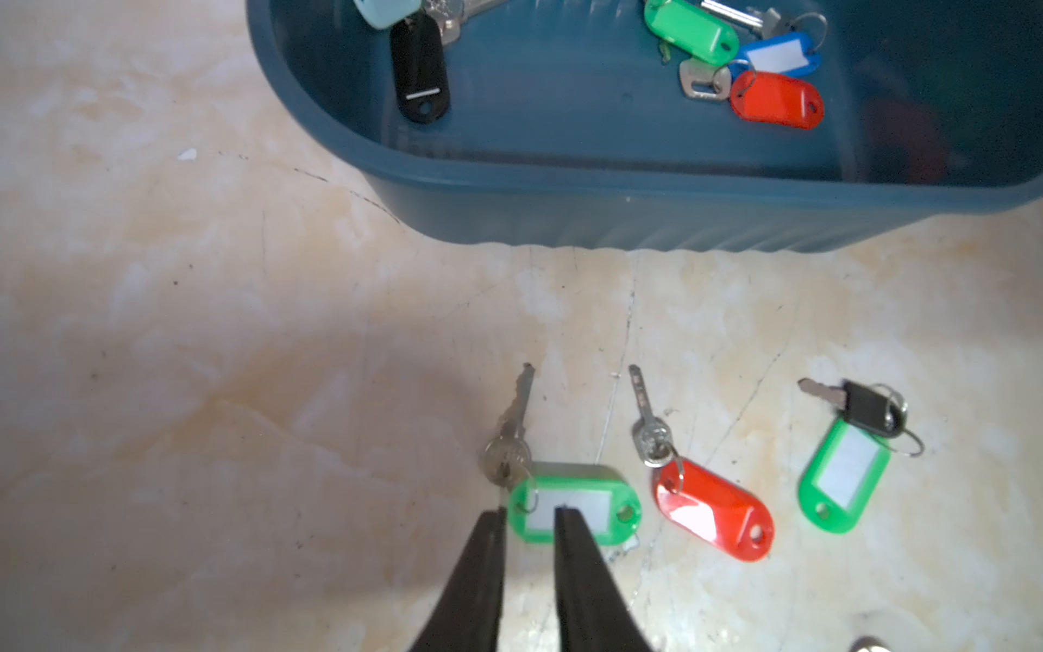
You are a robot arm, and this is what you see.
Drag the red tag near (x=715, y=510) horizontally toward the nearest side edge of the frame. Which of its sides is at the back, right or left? left
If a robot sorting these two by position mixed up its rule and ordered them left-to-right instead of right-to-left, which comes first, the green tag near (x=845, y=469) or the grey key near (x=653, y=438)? the grey key
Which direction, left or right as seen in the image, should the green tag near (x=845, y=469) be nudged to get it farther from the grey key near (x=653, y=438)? right
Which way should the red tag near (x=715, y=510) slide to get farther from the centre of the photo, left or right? right
